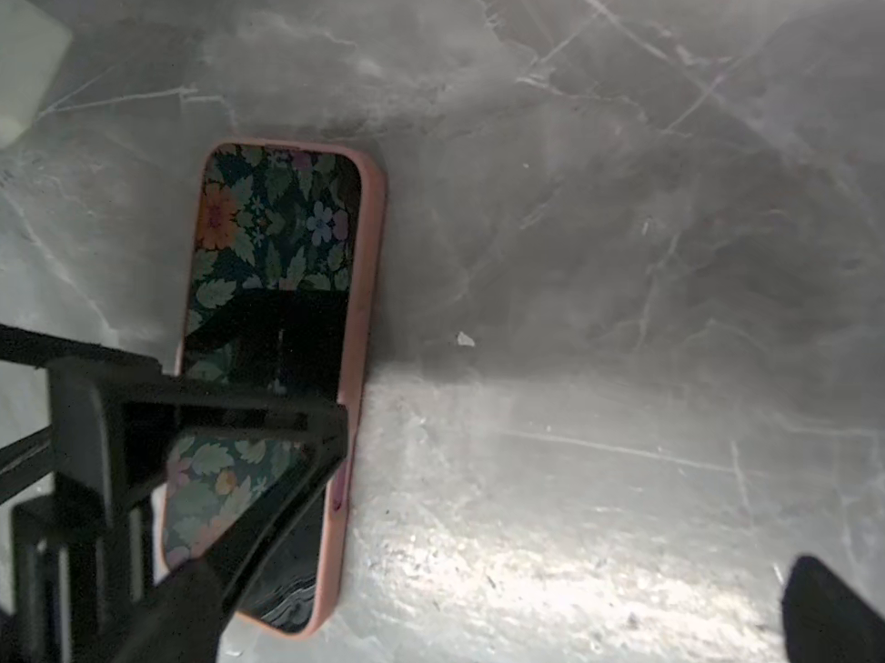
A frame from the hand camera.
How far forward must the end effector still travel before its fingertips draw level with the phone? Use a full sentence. Along the gripper's pointing direction, the phone lies ahead of the fingertips by 129 mm.
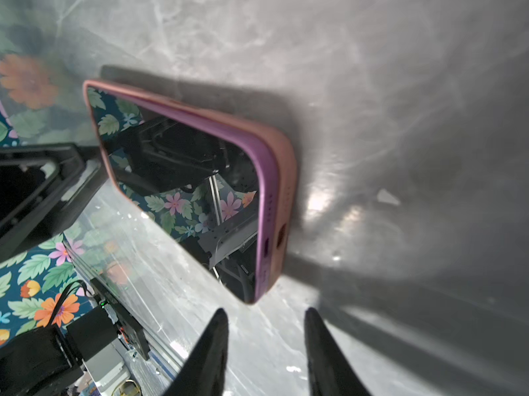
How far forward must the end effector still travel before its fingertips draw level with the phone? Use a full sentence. Along the gripper's pointing direction, the phone lies ahead of the fingertips by 28 mm.
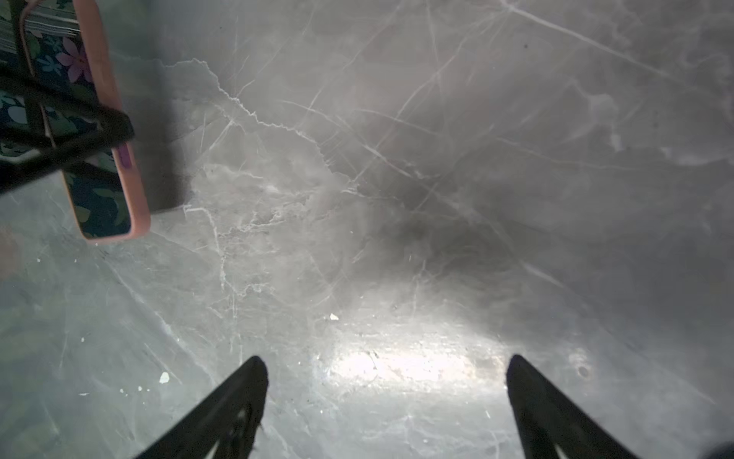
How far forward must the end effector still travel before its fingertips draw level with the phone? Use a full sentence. Along the gripper's pointing direction, the phone lies ahead of the fingertips by 105 mm.
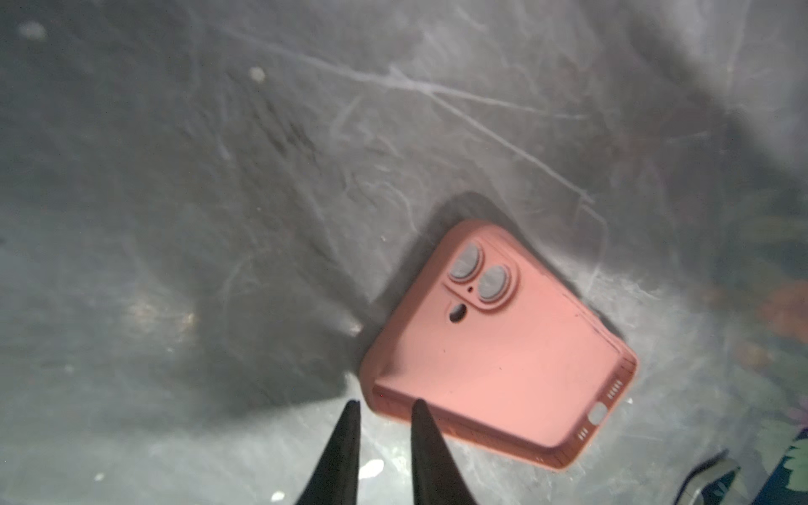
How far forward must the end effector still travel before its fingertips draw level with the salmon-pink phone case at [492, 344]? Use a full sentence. Along the gripper's pointing direction, the salmon-pink phone case lies ahead of the fingertips by 30 mm.
